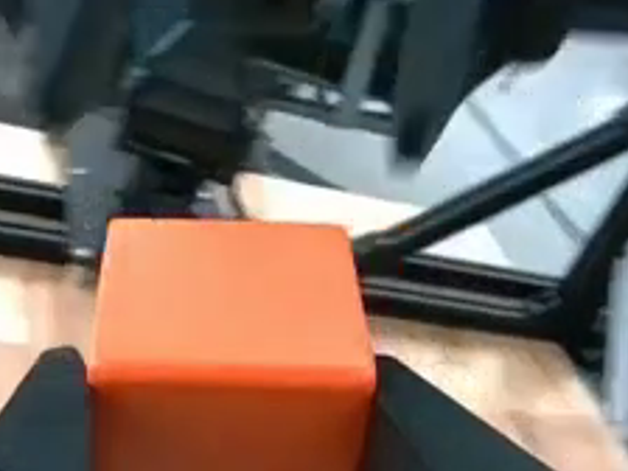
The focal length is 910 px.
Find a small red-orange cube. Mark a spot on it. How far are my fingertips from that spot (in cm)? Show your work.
Where the fingertips would meet: pixel (264, 408), depth ~ 11.0 cm
Small red-orange cube: pixel (234, 340), depth ~ 10.0 cm
Forward = object depth - fingertip depth = 10.0 - 11.0 = -1.0 cm
Right of the fingertips ~ -0.4 cm
Down from the fingertips ~ -0.9 cm
Distance = sqrt(forward**2 + right**2 + down**2) = sqrt((-1.0)**2 + (-0.4)**2 + (-0.9)**2) = 1.4 cm
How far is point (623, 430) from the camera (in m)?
0.688
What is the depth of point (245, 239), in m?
0.116
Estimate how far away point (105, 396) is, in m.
0.098
